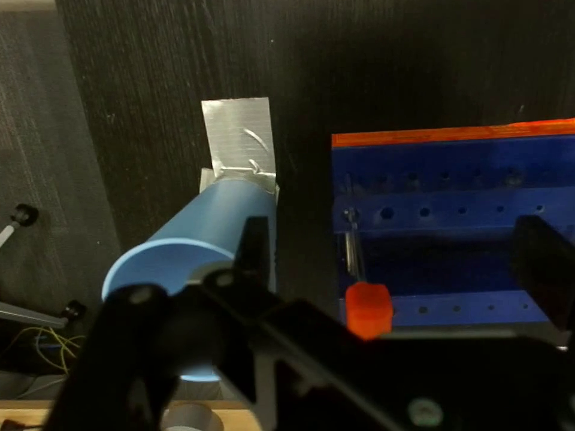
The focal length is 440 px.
Between the surface at <78, 23> and the cup at pixel <209, 218>, the distance is 17.1 cm.
Between the surface at <68, 233> and the cup at pixel <209, 218>, the one lying at greater depth is the surface at <68, 233>.
The surface at <386, 267> lies at roughly 30.4 cm from the camera.
The surface at <78, 23> sits 30.0 cm from the camera.
Along the camera's viewing axis, the surface at <202, 86> is 31.0 cm out.
Along the camera's viewing axis, the surface at <171, 183> is 34.3 cm out.
The distance of the surface at <202, 86> from the surface at <461, 40> is about 17.7 cm.
